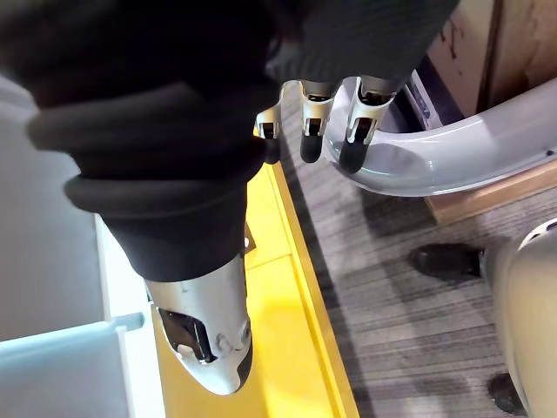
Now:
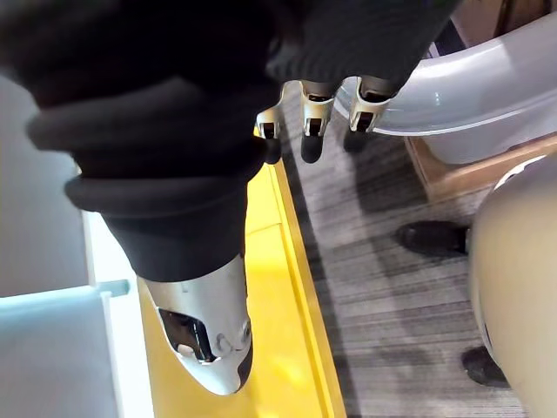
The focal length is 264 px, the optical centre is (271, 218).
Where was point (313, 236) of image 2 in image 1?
[324, 262]
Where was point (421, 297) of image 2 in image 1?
[440, 322]
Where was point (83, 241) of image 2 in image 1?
[98, 276]
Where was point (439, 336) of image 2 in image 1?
[462, 363]
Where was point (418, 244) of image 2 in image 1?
[431, 267]
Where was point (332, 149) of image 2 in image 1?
[337, 176]
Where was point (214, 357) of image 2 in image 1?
on the gripper
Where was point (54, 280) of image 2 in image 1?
[70, 317]
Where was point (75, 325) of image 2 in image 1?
[91, 361]
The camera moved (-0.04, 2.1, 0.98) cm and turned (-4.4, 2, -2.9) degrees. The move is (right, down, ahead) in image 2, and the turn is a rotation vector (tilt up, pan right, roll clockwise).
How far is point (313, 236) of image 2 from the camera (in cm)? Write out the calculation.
In image 1: (324, 262)
Lens distortion: small
Without the rotation = (324, 262) rotated by (4.4, -2, 2.9) degrees = (312, 244)
Disparity in y = 244 − 236 = 8 px, too small to triangulate
Depth by eye ≈ 67.5 cm
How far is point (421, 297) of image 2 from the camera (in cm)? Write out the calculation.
In image 1: (440, 322)
Lens distortion: small
Without the rotation = (440, 322) rotated by (4.4, -2, 2.9) degrees = (418, 305)
Disparity in y = 305 − 297 = 8 px, too small to triangulate
Depth by eye ≈ 54.3 cm
